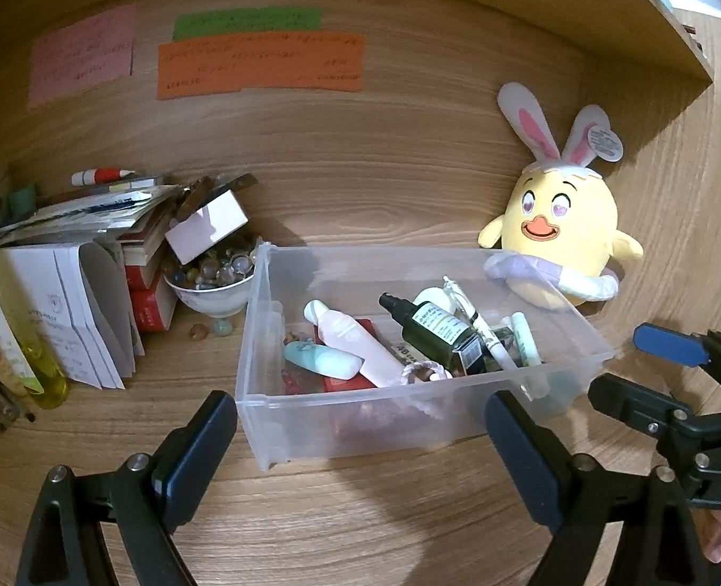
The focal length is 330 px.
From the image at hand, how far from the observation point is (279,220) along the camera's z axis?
349 millimetres

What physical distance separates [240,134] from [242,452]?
28.8 centimetres

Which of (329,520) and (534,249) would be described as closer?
(329,520)

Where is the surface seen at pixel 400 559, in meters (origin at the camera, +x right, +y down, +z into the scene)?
(0.023, 0.152, 0.139)

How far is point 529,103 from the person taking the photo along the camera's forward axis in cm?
30.4

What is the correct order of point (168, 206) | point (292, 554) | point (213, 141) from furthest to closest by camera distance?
point (213, 141) > point (168, 206) > point (292, 554)

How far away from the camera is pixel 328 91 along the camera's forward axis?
0.937 feet

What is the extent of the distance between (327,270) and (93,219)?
0.205 meters

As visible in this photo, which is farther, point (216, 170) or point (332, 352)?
point (216, 170)

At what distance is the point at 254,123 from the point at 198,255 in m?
0.143

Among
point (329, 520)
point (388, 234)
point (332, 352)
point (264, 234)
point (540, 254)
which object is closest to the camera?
point (329, 520)

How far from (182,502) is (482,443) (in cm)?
21.0

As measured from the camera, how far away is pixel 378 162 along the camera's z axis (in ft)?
1.127

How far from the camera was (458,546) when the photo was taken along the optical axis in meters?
0.145

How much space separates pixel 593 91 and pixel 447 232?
312mm

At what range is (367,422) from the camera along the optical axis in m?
0.170

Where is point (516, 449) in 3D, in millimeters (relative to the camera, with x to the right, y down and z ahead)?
(47, 47, 82)

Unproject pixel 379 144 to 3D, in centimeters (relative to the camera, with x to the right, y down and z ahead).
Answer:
(2.1, -16.3, 33.1)

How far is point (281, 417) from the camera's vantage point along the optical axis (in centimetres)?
15.0

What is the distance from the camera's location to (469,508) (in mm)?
167

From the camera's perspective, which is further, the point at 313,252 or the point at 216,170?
the point at 216,170

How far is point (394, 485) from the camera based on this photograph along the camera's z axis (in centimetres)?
18.3

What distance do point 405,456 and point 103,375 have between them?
0.812 ft
